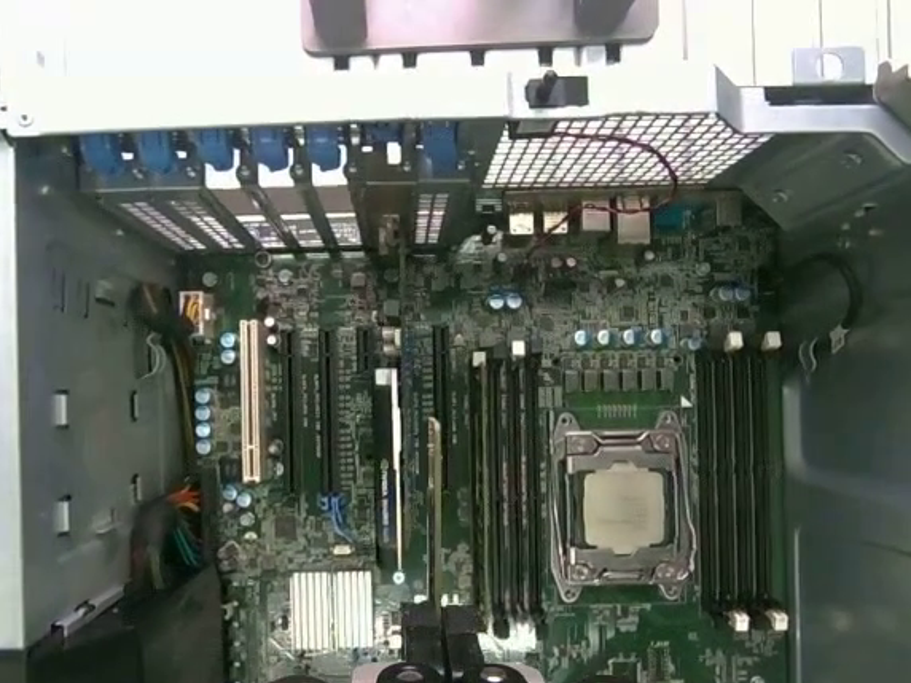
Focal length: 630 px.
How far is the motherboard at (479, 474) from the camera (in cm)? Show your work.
Real size: about 30.4 cm
Opposite edges: (220, 483), (777, 464)
Size in pixels = sqrt((777 - 220)^2 + (483 - 464)^2) = 557 px
Depth = focal length * real size / size in pixels = 630 * 30.4 / 557 = 34.4 cm
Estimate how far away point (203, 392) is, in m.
0.34
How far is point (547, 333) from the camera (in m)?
0.34
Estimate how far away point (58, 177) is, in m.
0.22
